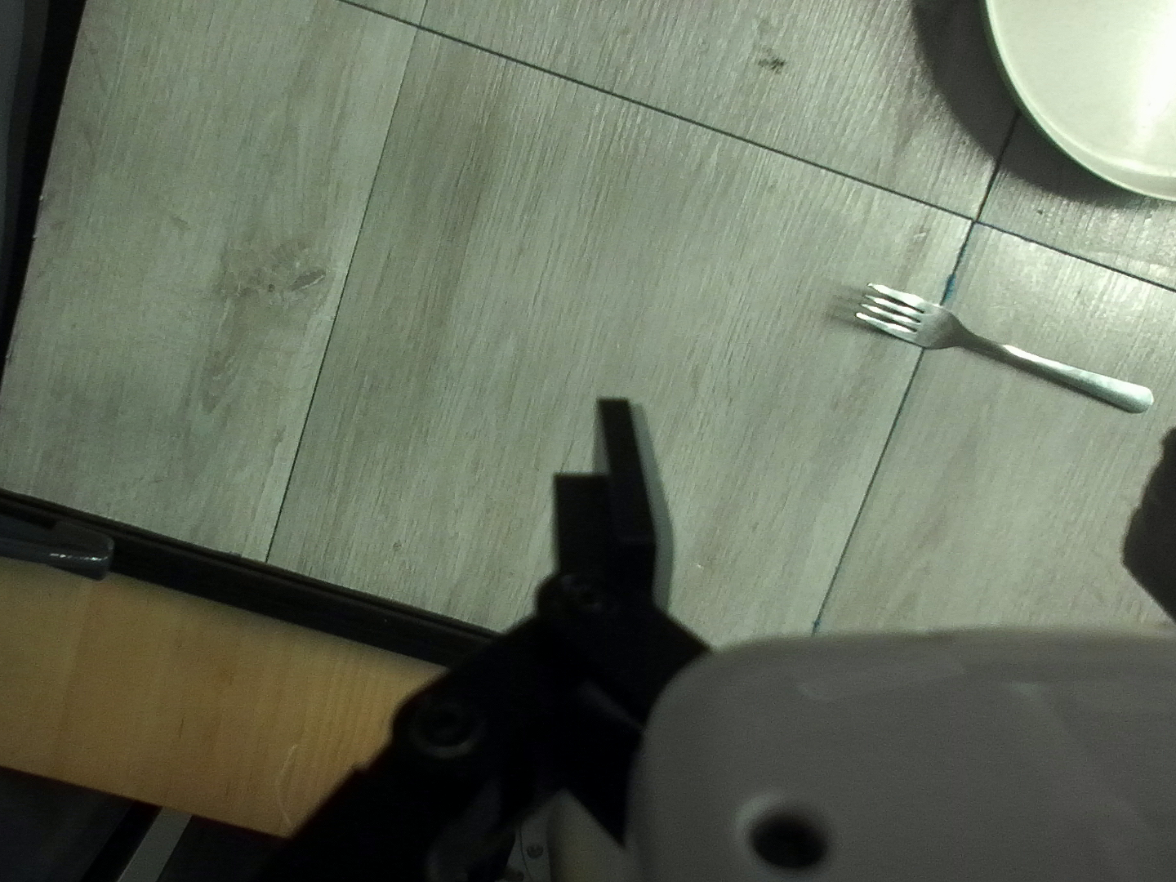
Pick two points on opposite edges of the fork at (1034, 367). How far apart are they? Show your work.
Real span: about 17.3 cm
Opposite edges: (863, 300), (1144, 411)
Span in the image = sqrt((1144 - 863)^2 + (411 - 300)^2) = 302 px
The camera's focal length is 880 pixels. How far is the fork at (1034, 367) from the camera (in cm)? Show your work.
Distance = focal length * real span / span in the image = 880 * 17.3 / 302 = 50.4 cm
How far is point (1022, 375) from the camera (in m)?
0.482
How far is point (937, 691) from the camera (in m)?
0.076
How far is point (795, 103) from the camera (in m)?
0.452
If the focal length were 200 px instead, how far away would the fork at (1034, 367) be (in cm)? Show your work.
Distance = focal length * real span / span in the image = 200 * 17.3 / 302 = 11.5 cm
